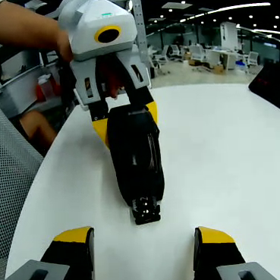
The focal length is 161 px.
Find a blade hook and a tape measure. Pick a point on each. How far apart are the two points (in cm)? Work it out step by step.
Blade hook: at (147, 210), depth: about 14.2 cm
Tape measure: at (136, 156), depth: about 13.6 cm
Gap in the image plane: about 5.2 cm
Depth gap = 14.2 - 13.6 = 0.6 cm
Distance = sqrt(gap in the image plane^2 + depth gap^2) = sqrt(5.2^2 + 0.6^2) = 5.2 cm
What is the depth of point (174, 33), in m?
4.305
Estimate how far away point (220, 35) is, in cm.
386.9
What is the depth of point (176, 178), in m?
0.184
